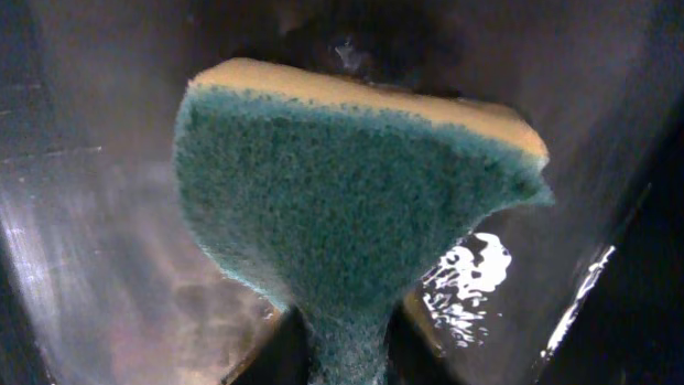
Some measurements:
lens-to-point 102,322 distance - 4.9 inches
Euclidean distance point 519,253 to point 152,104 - 4.1 inches
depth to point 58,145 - 3.7 inches
